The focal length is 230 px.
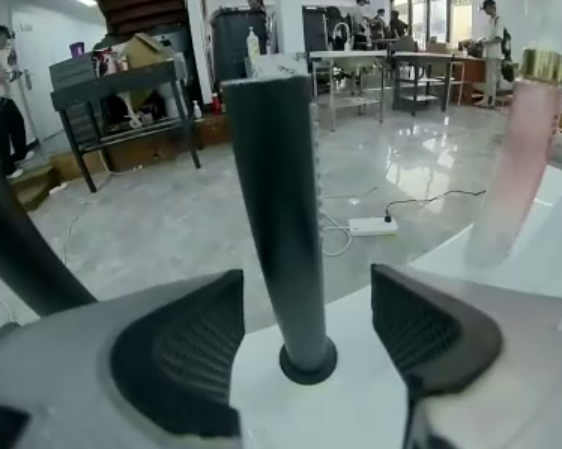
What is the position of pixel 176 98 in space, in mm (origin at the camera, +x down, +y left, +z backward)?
(-874, 787, -1405)

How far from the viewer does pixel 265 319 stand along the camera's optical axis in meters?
0.808

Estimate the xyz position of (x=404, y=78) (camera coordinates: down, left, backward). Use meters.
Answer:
(-1.746, -1.557, -2.170)

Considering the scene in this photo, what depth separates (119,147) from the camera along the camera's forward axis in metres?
1.805

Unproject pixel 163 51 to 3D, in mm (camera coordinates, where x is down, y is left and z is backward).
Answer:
(-1443, 1097, -1505)

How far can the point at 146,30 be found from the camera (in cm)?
240.6

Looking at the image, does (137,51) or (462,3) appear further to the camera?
(462,3)

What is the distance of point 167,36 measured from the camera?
6.533 feet

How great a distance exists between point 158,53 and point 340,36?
1.986 metres

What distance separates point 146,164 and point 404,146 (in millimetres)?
2372

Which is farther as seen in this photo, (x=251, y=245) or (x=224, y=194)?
(x=224, y=194)

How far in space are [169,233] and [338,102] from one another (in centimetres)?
208.7

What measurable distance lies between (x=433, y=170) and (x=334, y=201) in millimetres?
797

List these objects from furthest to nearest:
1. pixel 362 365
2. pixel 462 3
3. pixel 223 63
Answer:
pixel 462 3
pixel 223 63
pixel 362 365

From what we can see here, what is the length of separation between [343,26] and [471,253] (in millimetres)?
2753

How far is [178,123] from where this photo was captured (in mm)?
1658

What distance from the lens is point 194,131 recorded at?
6.487 feet

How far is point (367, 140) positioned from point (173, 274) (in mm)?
1812

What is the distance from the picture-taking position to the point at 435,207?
3.542 feet

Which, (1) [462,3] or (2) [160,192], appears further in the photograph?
(1) [462,3]

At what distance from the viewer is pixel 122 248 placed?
3.728 ft

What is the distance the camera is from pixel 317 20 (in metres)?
1.797

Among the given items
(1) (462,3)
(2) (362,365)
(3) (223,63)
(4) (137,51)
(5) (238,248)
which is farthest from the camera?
(1) (462,3)
